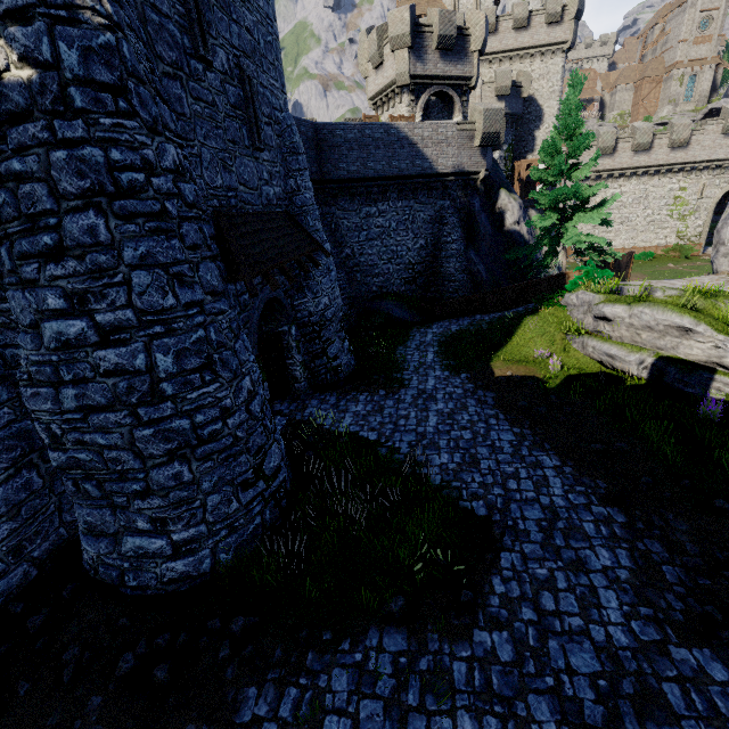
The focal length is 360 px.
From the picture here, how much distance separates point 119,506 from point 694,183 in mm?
49035

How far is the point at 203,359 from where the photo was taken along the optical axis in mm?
6312

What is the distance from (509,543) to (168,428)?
265 inches

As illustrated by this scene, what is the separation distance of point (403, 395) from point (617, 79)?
89.9m

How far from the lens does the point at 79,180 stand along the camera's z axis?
5.12 m

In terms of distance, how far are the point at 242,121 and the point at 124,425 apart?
8.23 meters

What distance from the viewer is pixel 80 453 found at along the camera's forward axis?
6.31m

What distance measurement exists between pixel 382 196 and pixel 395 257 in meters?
3.61

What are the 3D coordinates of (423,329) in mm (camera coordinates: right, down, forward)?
(3251, -1926, 20203)

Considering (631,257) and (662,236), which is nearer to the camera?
(631,257)

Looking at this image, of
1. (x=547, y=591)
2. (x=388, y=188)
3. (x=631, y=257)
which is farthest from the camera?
(x=631, y=257)

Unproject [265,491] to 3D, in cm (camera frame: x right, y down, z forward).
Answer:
(-214, 275, 790)

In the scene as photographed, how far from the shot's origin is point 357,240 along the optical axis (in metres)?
21.4

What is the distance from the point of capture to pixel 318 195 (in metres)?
19.7

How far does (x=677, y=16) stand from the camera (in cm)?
6034

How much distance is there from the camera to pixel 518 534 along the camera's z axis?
24.2ft

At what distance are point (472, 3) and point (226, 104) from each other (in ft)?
182

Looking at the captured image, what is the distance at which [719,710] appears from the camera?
4.66 metres

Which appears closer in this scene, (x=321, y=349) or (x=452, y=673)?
(x=452, y=673)

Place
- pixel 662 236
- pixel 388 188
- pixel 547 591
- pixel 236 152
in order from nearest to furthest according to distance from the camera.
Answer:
pixel 547 591, pixel 236 152, pixel 388 188, pixel 662 236

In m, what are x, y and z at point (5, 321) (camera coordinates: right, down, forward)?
(-6.44, -0.77, 6.54)

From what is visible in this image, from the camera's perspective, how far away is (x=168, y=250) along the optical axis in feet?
19.2

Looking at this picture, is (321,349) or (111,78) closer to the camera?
(111,78)
